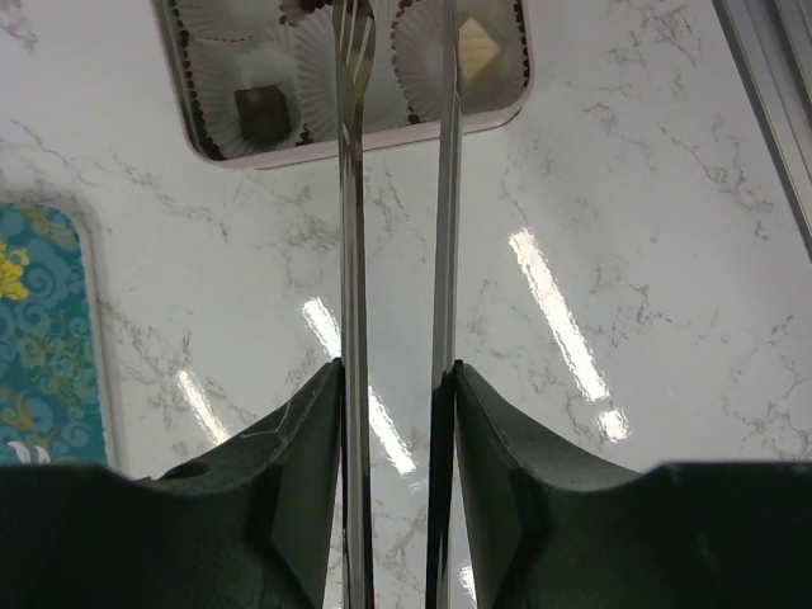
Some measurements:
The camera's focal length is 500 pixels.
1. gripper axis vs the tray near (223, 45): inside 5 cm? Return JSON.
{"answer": false}
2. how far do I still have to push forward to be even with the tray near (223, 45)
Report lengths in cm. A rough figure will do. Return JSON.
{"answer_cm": 21}
